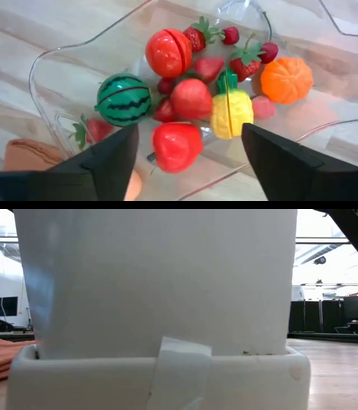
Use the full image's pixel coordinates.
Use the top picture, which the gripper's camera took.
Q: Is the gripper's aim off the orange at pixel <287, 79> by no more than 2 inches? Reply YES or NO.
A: NO.
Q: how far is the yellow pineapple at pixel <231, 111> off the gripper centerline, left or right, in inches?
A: Maybe 2 inches right.
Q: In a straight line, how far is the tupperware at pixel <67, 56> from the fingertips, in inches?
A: About 10 inches.
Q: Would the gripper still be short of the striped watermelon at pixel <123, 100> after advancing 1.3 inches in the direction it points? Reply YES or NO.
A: YES.
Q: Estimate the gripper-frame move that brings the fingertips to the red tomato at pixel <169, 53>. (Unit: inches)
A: 1 inch left, 1 inch up and 4 inches forward to reach the red tomato at pixel <169, 53>.
